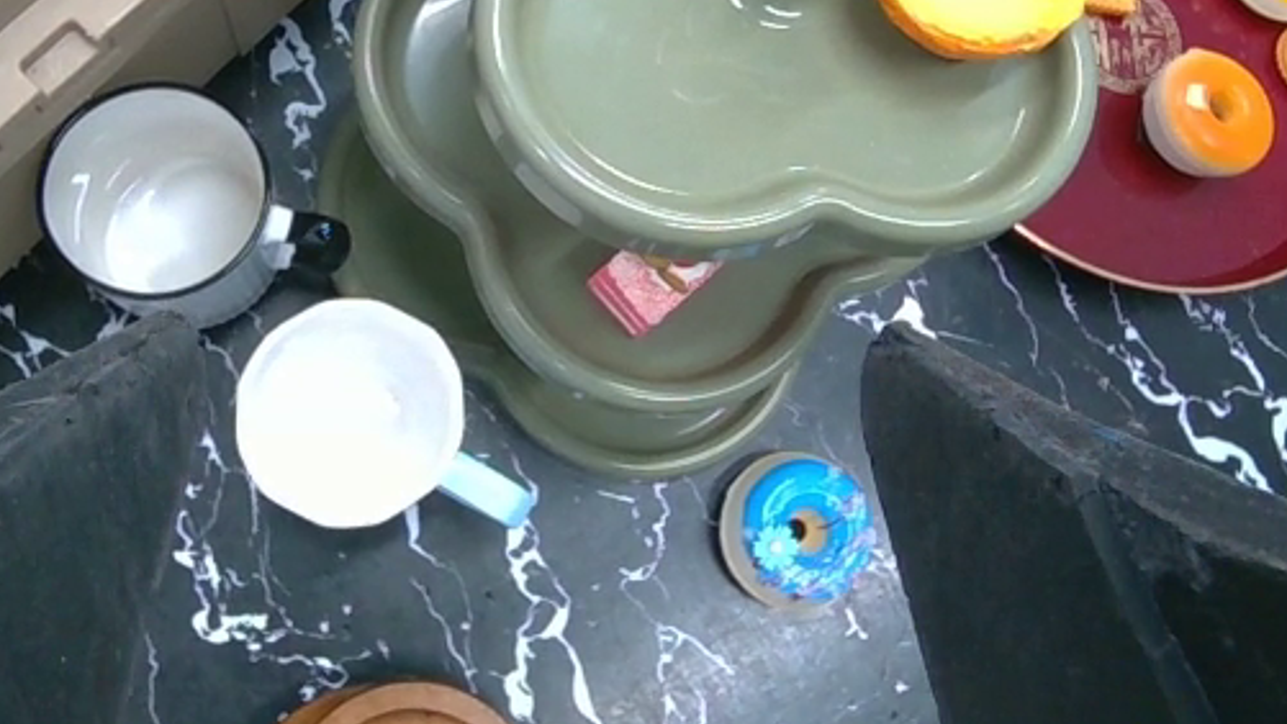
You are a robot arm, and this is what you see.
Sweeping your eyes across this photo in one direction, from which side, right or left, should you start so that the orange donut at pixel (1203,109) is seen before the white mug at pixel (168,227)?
Right
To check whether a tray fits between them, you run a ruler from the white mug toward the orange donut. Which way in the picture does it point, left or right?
Right
